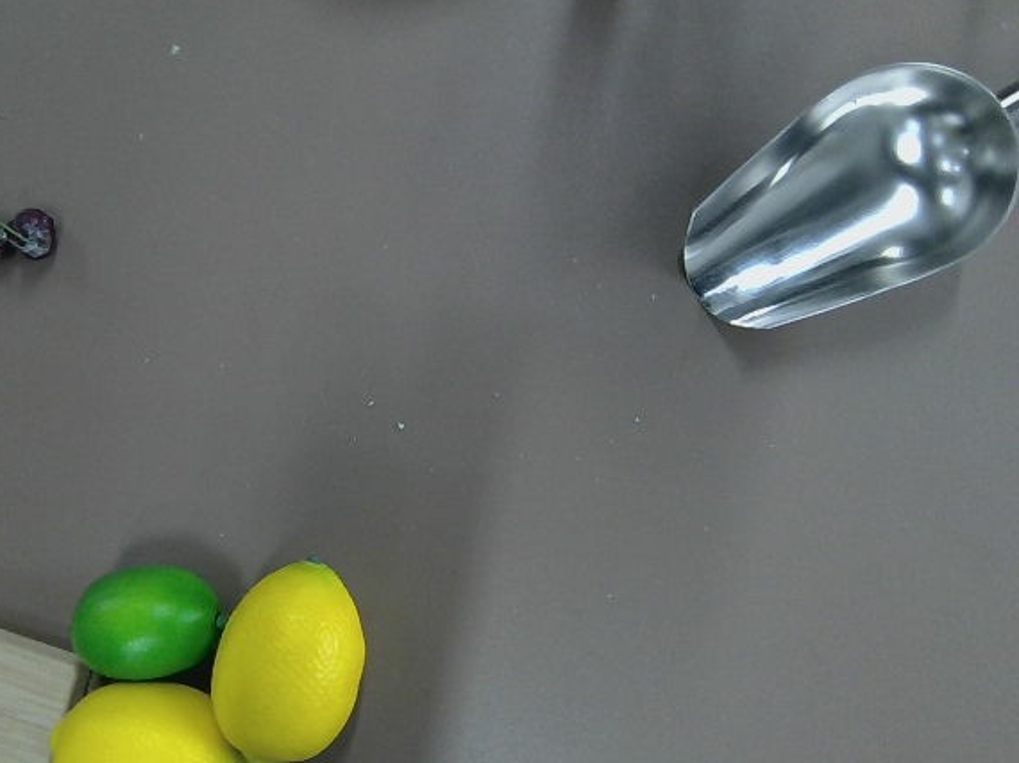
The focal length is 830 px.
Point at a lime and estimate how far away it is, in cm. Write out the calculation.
Pixel: (147, 622)
Edges: (72, 622), (222, 622)
Size in pixels = 222 - 72 = 150 px
Real size ≈ 6.7 cm
Distance from the camera = focal length · real size / size in pixels = 830 · 6.7 / 150 = 37.1 cm
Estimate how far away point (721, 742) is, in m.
0.390
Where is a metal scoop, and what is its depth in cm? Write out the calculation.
Pixel: (885, 184)
Edges: (819, 104), (898, 285)
Size in pixels = √((898 - 819)² + (285 - 104)²) = 197 px
Real size ≈ 9.4 cm
Distance from the camera = focal length · real size / size in pixels = 830 · 9.4 / 197 = 39.6 cm
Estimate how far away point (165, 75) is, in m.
0.459
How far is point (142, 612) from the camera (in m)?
0.379
